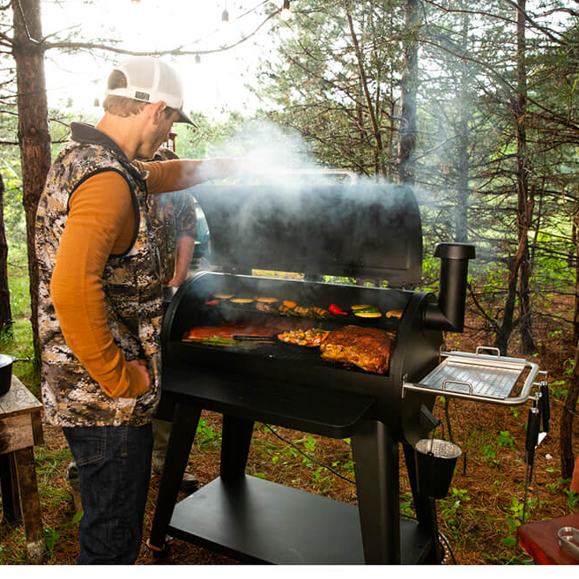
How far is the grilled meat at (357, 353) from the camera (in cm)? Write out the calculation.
Edges: (321, 341), (391, 354)
Physical size ≈ 29.2 cm
Size in pixels = √((391 - 321)² + (354 - 341)²) = 71 px
Focal length ≈ 520 px
Distance from the camera = focal length × physical size / size in pixels = 520 × 29.2 / 71 = 213.9 cm
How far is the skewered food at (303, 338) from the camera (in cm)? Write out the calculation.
Edges: (277, 337), (326, 337)
Physical size ≈ 22.6 cm
Size in pixels = 326 - 277 = 49 px
Distance from the camera = focal length × physical size / size in pixels = 520 × 22.6 / 49 = 239.8 cm
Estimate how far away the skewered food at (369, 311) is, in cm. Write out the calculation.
Edges: (352, 312), (380, 312)
Physical size ≈ 13.3 cm
Size in pixels = 380 - 352 = 28 px
Distance from the camera = focal length × physical size / size in pixels = 520 × 13.3 / 28 = 247.0 cm
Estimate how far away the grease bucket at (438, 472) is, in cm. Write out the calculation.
Edges: (438, 439), (438, 499)
Physical size ≈ 24.0 cm
Size in pixels = 499 - 439 = 60 px
Distance from the camera = focal length × physical size / size in pixels = 520 × 24.0 / 60 = 208.0 cm
